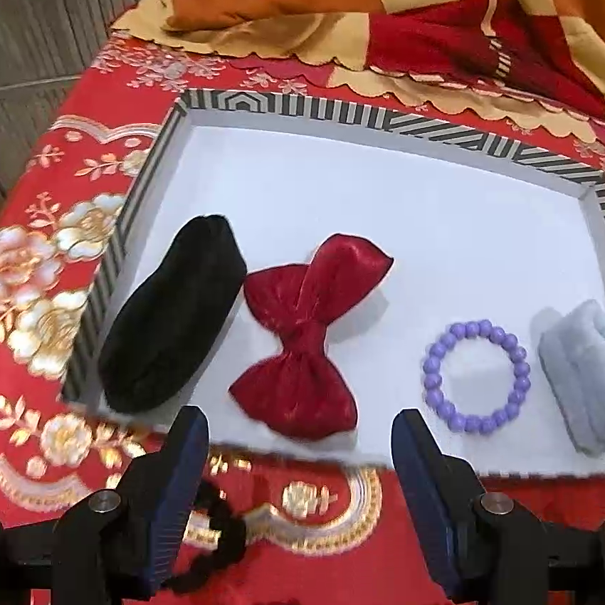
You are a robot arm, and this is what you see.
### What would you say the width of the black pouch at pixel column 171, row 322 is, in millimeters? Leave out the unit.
49

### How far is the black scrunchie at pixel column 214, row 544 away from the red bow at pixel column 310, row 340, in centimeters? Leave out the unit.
11.2

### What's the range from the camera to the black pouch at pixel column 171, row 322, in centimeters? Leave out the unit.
19.3

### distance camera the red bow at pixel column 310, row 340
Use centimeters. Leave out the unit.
21.2

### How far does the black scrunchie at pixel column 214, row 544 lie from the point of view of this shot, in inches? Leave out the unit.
7.6

